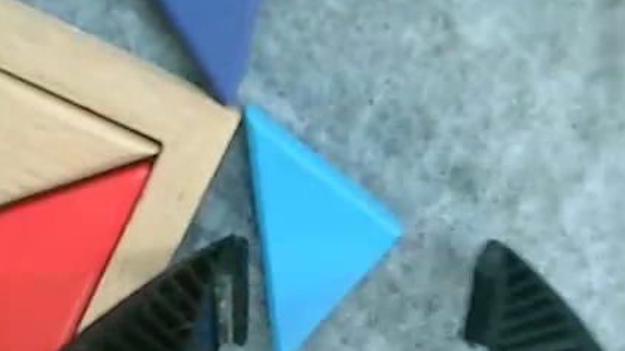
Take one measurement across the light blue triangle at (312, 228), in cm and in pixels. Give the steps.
Actual span ≈ 2.3 cm
Endpoints: (261, 235), (395, 218)
Apparent span = √((395 − 261)² + (235 − 218)²) = 135 px
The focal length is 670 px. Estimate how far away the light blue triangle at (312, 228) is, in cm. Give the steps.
Distance from the camera = focal length × actual span / apparent span = 670 × 2.3 / 135 = 11.4 cm
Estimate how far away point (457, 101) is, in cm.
11.9
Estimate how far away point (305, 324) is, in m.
0.12
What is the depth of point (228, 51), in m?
0.11
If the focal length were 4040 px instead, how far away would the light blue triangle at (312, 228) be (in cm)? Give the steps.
Distance from the camera = focal length × actual span / apparent span = 4040 × 2.3 / 135 = 68.8 cm
